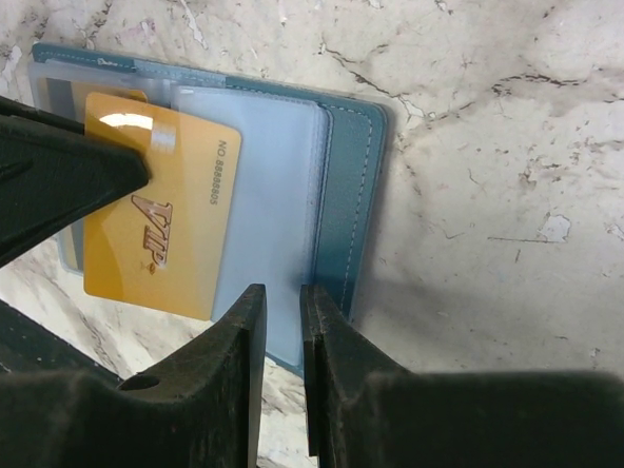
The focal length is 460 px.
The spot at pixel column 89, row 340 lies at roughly 0.268 meters from the camera.
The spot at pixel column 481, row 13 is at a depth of 0.111 meters.
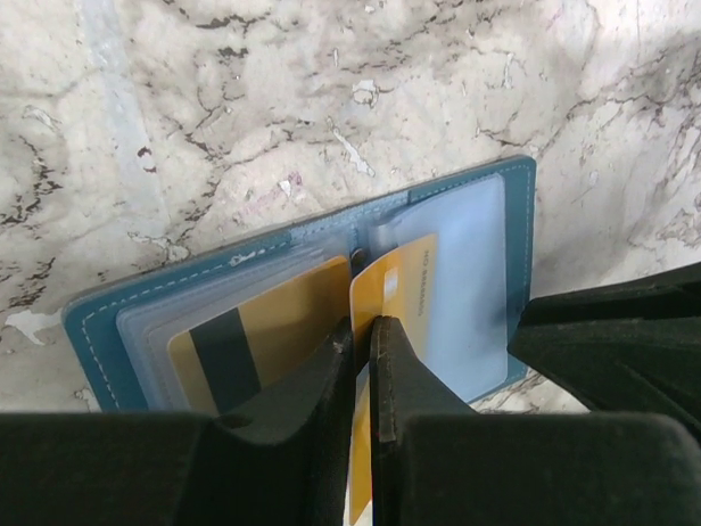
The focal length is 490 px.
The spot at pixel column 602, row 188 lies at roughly 0.221 meters from the camera.
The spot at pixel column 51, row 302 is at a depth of 0.117 meters.
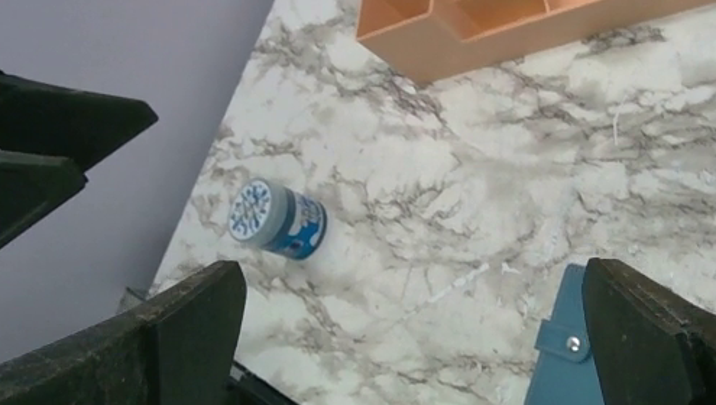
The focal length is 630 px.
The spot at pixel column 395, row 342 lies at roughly 0.526 meters from the camera.
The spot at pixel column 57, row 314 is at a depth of 0.808 meters.
